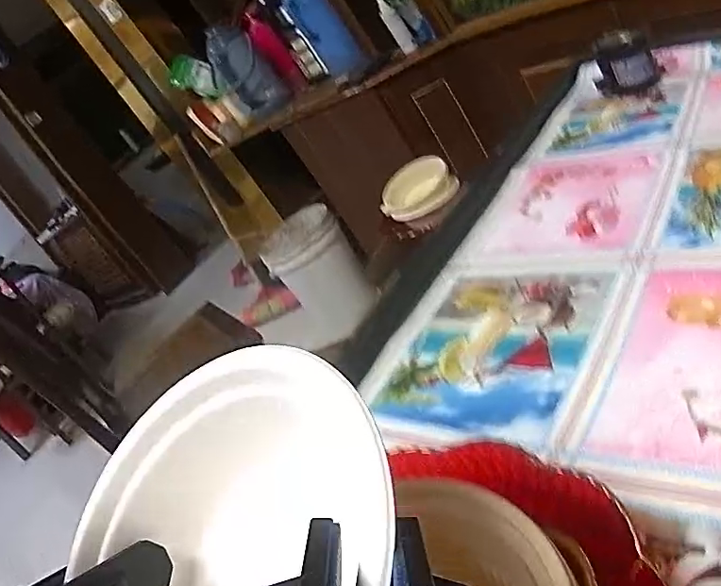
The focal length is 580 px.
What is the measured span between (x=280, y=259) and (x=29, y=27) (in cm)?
324.6

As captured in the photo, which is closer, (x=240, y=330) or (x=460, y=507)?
(x=460, y=507)

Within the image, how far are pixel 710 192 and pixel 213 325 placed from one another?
1210 mm

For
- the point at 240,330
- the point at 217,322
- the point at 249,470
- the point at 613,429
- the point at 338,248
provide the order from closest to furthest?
the point at 249,470, the point at 613,429, the point at 240,330, the point at 217,322, the point at 338,248

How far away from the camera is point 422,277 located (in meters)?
0.44

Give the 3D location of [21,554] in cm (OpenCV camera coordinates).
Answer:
(-162.4, 117.7, 220.4)

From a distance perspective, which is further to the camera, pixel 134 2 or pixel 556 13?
pixel 134 2

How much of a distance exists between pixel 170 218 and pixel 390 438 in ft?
13.54

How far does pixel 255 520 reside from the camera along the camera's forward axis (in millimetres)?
164

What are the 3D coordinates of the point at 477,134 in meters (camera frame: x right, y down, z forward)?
(0.319, -0.445, 1.551)

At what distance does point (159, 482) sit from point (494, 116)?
1511 mm

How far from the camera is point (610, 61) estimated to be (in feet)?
1.66

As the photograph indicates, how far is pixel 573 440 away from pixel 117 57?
234.5 cm

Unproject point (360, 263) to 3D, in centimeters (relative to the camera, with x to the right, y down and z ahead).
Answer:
(-0.1, -10.7, 211.2)

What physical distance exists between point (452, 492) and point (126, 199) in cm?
394.6

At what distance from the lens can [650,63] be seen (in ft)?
1.62

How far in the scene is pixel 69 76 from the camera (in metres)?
3.91

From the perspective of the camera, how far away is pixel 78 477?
8.076 feet

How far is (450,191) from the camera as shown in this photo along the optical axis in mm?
1098

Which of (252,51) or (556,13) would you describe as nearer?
(556,13)

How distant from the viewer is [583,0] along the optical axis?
1128 millimetres

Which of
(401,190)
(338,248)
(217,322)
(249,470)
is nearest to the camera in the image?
(249,470)

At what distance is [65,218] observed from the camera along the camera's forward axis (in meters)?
3.99
